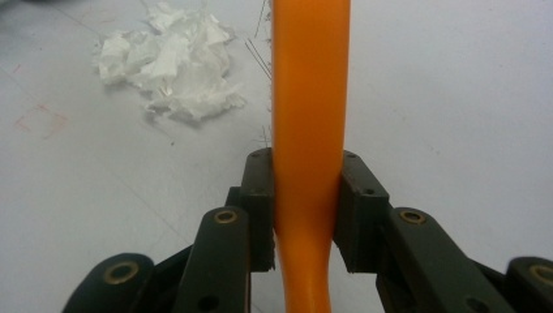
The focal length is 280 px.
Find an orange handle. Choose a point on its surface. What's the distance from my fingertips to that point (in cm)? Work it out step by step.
Where the fingertips would meet: pixel (298, 178), depth ≈ 11.2 cm
Orange handle: pixel (309, 21), depth ≈ 7.7 cm
Forward = object depth - fingertip depth = 7.7 - 11.2 = -3.5 cm
Right of the fingertips ≈ 0.0 cm
Down from the fingertips ≈ -4.5 cm
Total distance = sqrt(forward^2 + right^2 + down^2) = sqrt((-3.5)^2 + 0.0^2 + (-4.5)^2) = 5.7 cm
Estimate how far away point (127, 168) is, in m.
0.21
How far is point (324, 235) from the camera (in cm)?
9.2
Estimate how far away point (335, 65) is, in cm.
8.0
